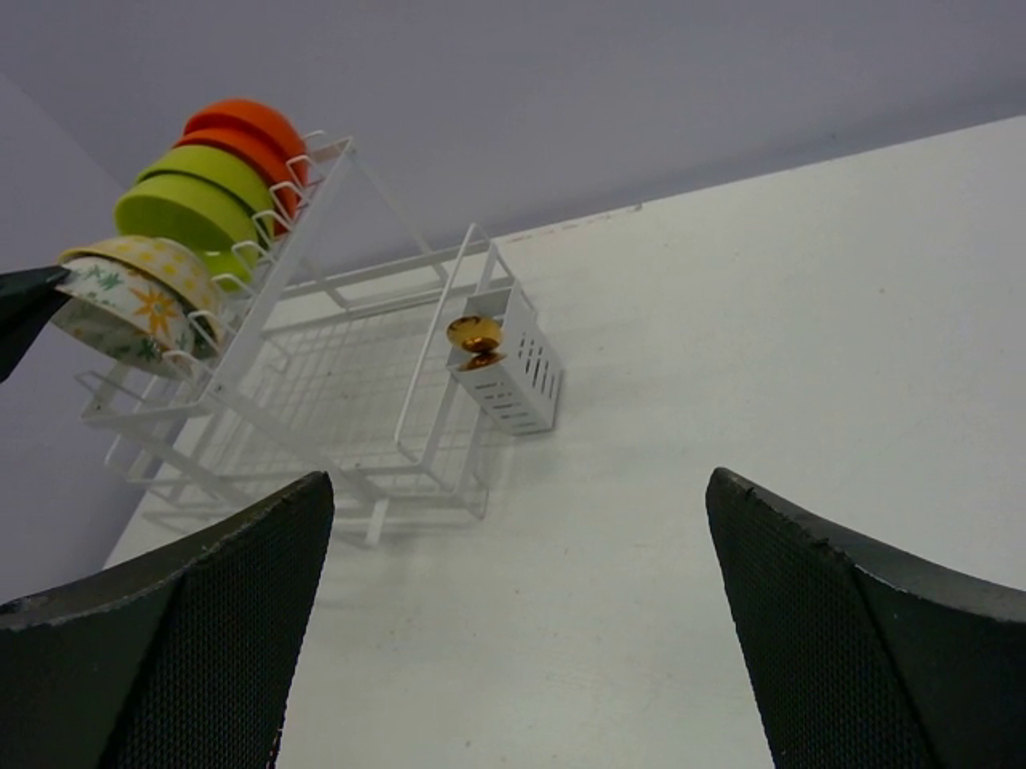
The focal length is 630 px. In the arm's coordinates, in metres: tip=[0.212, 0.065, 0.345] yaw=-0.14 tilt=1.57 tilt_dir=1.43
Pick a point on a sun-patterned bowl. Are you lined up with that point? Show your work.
Sun-patterned bowl: at (122, 313)
Going straight down, the gripper lands at: (767, 739)
Gap right in the image ≈ -0.304 m
Gap up in the image ≈ 0.221 m
Image right, in the arm's axes = (cos(yaw), sin(yaw)) = (cos(-0.14), sin(-0.14)) = (0.990, -0.140)
Image up, in the arm's axes = (-sin(yaw), cos(yaw)) = (0.140, 0.990)
Move = gap right * image right + gap up * image up = -0.304 * (0.990, -0.140) + 0.221 * (0.140, 0.990) = (-0.270, 0.261) m
New position = tip + move = (0.212, 0.065) + (-0.270, 0.261) = (-0.058, 0.326) m
Distance to move = sqrt((-0.270)^2 + 0.261^2) = 0.376 m
Lined up (within 0.02 m)? 0.376 >= 0.02, so no
